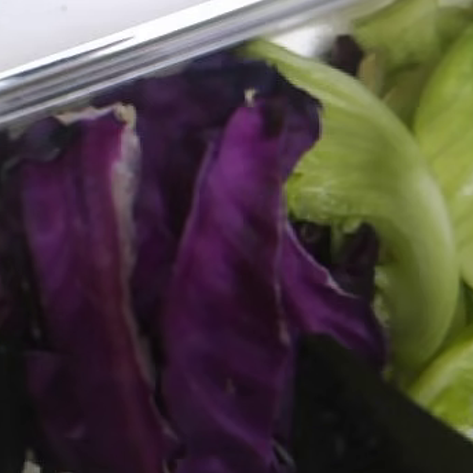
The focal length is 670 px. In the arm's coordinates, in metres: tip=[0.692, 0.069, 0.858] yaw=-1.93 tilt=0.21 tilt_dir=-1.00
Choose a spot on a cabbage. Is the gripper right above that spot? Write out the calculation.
Cabbage: pixel (168, 343)
Going straight down, the gripper lands at: (145, 334)
Gap right in the image ≈ 0.005 m
Gap up in the image ≈ -0.002 m
Image right, in the arm's axes = (cos(yaw), sin(yaw)) = (cos(-1.93), sin(-1.93)) = (-0.352, -0.936)
Image up, in the arm's axes = (-sin(yaw), cos(yaw)) = (0.936, -0.352)
Move = gap right × image right + gap up × image up = 0.005 × (-0.352, -0.936) + (-0.002) × (0.936, -0.352) = (-0.004, -0.004) m
Goal = tip + move = (0.692, 0.069) + (-0.004, -0.004) = (0.688, 0.065) m
Length of the move = √((-0.004)² + (-0.004)²) = 0.006 m
Lined up (within 0.02 m)? 0.006 < 0.02, so yes
